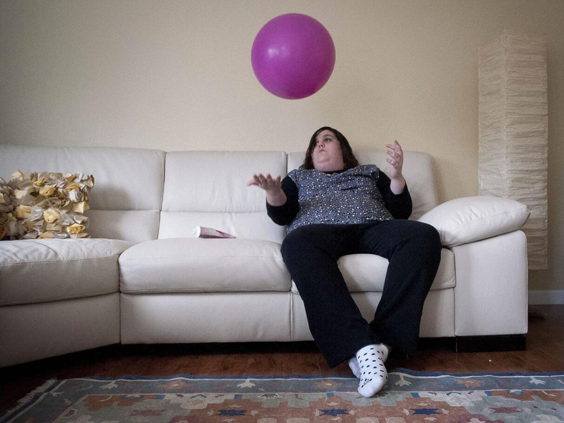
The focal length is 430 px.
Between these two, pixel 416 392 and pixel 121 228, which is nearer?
pixel 416 392

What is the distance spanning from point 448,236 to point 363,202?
1.27 ft

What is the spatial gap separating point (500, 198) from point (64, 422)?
5.30 ft

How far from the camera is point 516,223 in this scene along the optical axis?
5.28ft

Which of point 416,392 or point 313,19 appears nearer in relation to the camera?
point 416,392

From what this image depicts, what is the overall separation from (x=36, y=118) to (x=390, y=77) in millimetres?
2041

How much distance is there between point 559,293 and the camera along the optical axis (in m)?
2.60

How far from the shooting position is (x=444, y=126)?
8.43 feet

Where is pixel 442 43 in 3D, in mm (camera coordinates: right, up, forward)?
(951, 997, 2573)

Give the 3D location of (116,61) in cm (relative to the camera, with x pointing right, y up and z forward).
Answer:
(-95, 86, 248)

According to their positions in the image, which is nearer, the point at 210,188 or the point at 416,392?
the point at 416,392

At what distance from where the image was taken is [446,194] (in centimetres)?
257

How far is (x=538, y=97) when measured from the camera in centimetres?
226

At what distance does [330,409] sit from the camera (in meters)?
1.11

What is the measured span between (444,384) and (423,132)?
165cm

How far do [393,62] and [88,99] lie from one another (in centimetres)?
178

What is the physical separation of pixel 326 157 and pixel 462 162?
100cm

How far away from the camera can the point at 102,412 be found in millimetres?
1090

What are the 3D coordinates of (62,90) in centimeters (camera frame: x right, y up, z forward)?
(-125, 69, 246)

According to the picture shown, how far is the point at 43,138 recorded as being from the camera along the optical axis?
2459mm

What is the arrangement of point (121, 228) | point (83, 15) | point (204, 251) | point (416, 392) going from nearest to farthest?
point (416, 392), point (204, 251), point (121, 228), point (83, 15)

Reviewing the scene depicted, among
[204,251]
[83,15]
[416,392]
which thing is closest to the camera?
[416,392]

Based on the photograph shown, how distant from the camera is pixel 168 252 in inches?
62.5
